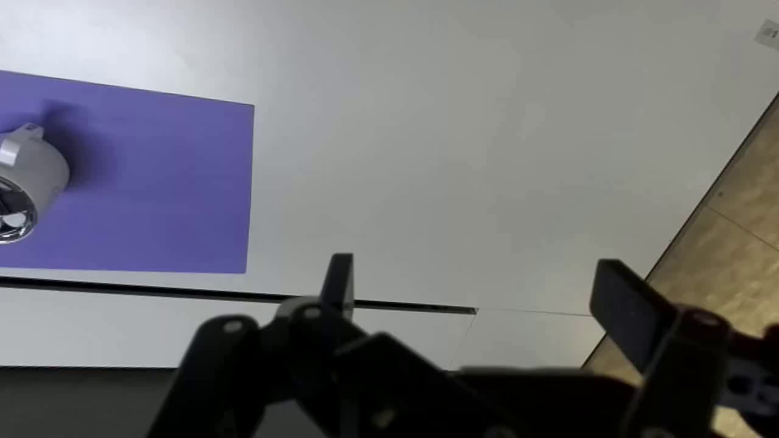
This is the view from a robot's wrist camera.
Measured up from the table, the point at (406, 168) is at 0 cm.
